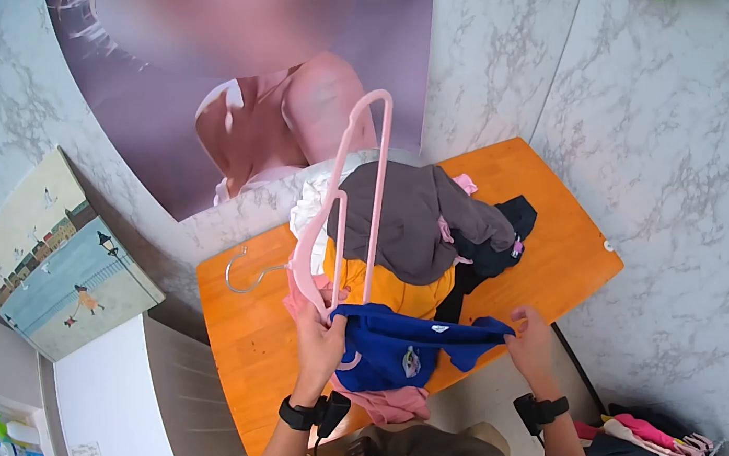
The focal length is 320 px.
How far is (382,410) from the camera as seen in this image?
0.614 meters

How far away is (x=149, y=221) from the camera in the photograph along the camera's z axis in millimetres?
685

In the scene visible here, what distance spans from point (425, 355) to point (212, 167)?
2.043 ft

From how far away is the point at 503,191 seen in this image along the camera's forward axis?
91.1 cm

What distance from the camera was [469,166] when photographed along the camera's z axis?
0.970m

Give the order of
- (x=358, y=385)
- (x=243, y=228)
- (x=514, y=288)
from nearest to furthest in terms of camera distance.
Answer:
(x=358, y=385)
(x=514, y=288)
(x=243, y=228)

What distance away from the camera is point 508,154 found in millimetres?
995

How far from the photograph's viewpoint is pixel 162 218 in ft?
2.303

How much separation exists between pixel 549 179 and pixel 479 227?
0.410 metres

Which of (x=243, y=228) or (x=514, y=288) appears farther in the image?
(x=243, y=228)

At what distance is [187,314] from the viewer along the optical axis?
106.6 centimetres

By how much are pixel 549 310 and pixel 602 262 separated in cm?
25.0

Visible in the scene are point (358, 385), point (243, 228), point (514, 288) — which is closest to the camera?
point (358, 385)

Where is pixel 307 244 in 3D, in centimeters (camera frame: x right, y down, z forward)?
(-6.4, 1.8, 35.8)

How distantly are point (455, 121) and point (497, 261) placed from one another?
42.3 centimetres

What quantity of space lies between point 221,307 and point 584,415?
1477mm

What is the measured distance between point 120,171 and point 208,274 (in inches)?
15.99

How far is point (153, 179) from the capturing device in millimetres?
595

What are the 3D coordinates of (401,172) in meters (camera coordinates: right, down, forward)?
(0.087, -0.131, 0.753)

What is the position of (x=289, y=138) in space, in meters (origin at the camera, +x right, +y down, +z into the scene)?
(-0.177, -0.205, 0.711)

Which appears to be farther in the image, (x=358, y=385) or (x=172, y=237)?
(x=172, y=237)

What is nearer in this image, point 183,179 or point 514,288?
point 183,179

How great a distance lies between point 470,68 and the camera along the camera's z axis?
73.2cm
